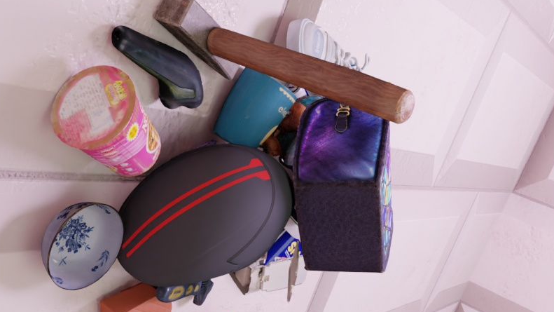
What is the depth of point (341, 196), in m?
0.861
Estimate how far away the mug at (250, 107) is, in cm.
91.4
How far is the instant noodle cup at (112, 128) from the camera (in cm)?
71.2
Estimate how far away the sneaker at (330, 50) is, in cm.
98.4
